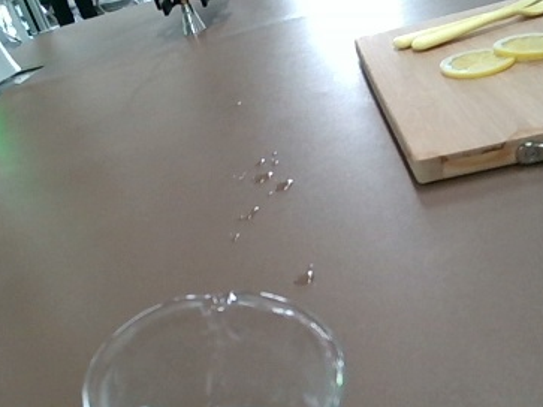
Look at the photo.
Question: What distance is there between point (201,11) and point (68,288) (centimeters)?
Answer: Straight line: 97.0 centimeters.

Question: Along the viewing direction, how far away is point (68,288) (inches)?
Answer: 14.4 inches, roughly.

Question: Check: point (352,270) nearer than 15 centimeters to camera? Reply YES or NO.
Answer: NO

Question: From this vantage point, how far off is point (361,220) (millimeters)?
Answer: 342 millimeters, roughly.

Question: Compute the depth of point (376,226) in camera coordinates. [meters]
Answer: Roughly 0.331 meters.

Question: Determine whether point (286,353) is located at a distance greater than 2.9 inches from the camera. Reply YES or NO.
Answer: YES

